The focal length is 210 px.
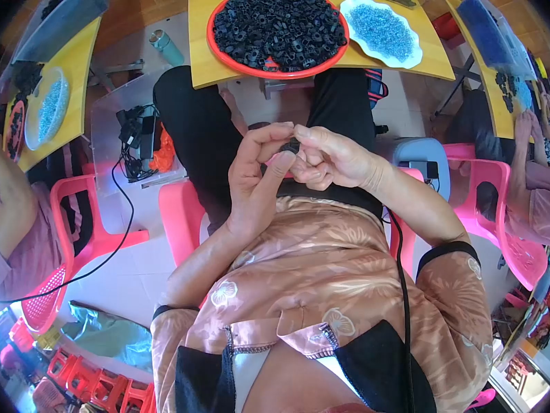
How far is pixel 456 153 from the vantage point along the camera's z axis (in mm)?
576

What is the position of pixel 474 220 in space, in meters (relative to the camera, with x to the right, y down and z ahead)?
(0.818, 0.053, 0.584)

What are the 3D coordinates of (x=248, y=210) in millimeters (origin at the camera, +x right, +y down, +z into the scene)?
(-28, 5, 227)

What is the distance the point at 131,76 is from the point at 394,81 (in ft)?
3.982

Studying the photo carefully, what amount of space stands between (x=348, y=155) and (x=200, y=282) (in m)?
0.249

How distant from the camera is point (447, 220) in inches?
9.08

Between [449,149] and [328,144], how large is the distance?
0.733 m

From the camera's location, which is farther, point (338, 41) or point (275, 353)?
point (338, 41)

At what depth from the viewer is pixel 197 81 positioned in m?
0.294

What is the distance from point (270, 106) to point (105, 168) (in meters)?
0.643

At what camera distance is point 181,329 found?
0.236 m

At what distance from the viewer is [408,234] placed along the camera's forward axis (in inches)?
15.36

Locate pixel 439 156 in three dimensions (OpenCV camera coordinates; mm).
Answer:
(543, -167, 537)

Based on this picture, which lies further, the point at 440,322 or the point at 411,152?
the point at 411,152

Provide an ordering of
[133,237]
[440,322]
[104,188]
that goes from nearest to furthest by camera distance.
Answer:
1. [440,322]
2. [104,188]
3. [133,237]

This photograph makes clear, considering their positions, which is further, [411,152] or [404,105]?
[404,105]

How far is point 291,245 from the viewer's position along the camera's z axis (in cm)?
26.7

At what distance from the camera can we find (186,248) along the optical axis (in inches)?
13.67

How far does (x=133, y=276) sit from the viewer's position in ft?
2.655

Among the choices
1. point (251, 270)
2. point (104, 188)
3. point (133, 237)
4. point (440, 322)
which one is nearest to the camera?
point (440, 322)

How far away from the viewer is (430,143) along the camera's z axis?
0.538 metres

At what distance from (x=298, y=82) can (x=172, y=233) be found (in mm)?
688

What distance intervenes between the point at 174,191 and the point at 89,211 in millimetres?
450
